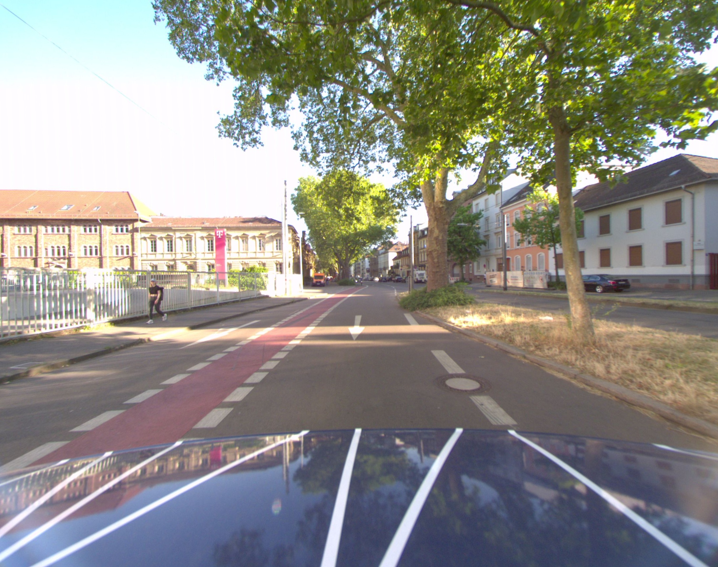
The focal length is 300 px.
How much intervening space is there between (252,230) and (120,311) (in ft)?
122

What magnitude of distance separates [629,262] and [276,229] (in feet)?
148

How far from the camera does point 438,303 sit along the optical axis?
1207 centimetres

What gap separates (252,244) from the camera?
162 feet

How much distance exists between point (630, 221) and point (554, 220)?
5762mm

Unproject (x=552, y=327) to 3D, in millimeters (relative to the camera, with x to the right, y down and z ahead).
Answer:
(4837, 1094, 7478)

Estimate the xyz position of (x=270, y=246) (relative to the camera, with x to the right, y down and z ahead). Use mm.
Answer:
(-14757, -6104, 49759)

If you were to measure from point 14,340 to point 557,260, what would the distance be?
3608 centimetres

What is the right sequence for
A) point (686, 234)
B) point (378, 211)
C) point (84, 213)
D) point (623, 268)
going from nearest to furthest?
point (378, 211) < point (686, 234) < point (623, 268) < point (84, 213)

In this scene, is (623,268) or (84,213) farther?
(84,213)

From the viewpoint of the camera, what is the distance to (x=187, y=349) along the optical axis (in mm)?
7958

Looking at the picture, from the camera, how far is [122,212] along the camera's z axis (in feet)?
157

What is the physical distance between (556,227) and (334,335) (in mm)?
36486

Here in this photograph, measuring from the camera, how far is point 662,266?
24.2m

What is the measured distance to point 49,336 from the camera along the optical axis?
8398 mm

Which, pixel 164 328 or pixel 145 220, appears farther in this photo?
pixel 145 220

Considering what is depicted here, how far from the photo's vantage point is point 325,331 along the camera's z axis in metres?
9.58

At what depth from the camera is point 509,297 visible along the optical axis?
2119 centimetres

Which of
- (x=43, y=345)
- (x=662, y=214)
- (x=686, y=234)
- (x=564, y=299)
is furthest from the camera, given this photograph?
(x=662, y=214)

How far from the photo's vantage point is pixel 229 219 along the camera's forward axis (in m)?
52.7

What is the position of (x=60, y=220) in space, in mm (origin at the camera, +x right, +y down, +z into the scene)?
(-46605, -9814, 46350)

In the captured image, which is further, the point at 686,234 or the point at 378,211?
the point at 686,234

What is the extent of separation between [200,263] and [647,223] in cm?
5547
